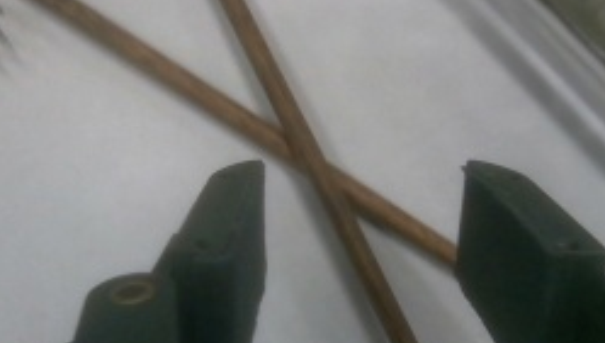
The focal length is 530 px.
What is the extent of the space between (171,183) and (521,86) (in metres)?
0.104

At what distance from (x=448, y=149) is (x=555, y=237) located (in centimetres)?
7.7

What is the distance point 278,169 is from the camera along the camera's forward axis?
14.3 centimetres

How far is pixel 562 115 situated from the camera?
0.151m

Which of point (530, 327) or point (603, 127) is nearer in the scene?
point (530, 327)

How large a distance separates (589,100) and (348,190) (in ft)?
0.255

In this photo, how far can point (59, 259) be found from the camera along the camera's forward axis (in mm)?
133

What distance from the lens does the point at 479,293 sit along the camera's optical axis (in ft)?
0.296

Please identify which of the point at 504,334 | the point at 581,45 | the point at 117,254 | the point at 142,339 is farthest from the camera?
the point at 581,45

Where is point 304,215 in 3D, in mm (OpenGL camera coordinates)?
(1, -11, -139)

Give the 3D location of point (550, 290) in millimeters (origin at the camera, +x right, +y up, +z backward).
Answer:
(33, -16, -69)

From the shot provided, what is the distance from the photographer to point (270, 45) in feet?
0.508

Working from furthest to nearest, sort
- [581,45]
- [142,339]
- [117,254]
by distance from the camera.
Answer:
[581,45] → [117,254] → [142,339]

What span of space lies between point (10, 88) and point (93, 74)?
0.022 meters

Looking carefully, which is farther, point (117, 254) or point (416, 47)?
point (416, 47)

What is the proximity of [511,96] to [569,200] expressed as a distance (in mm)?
34

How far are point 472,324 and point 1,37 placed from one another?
15.2 centimetres

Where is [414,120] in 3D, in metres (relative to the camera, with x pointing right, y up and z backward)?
(0.032, 0.014, -0.149)

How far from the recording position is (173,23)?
0.156m

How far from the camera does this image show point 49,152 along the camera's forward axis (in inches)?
5.60

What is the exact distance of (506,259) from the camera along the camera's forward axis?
8.0 cm

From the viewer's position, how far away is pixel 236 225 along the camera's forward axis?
77 mm

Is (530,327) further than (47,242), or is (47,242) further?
(47,242)
